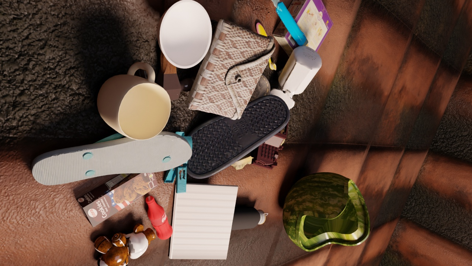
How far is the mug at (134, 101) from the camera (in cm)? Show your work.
Opposite edges: (114, 75), (151, 137)
True size parallel to the image plane ~ 11.9 cm
Apparent size = sqrt((151 - 114)**2 + (137 - 75)**2) = 72 px
Focal length ~ 340 px
Distance from the camera = focal length * true size / apparent size = 340 * 11.9 / 72 = 56.2 cm
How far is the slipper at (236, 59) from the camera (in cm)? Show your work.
Opposite edges: (228, 22), (194, 106)
True size parallel to the image plane ~ 19.6 cm
Apparent size = sqrt((228 - 194)**2 + (106 - 22)**2) = 91 px
Distance from the camera = focal length * true size / apparent size = 340 * 19.6 / 91 = 73.2 cm
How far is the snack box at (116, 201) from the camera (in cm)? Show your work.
Opposite edges: (85, 215), (153, 173)
True size parallel to the image plane ~ 15.2 cm
Apparent size = sqrt((153 - 85)**2 + (215 - 173)**2) = 80 px
Distance from the camera = focal length * true size / apparent size = 340 * 15.2 / 80 = 64.6 cm
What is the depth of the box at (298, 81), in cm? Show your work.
Opposite edges: (313, 49), (279, 97)
True size parallel to the image plane ~ 14.6 cm
Apparent size = sqrt((313 - 279)**2 + (97 - 49)**2) = 59 px
Distance from the camera = focal length * true size / apparent size = 340 * 14.6 / 59 = 84.1 cm
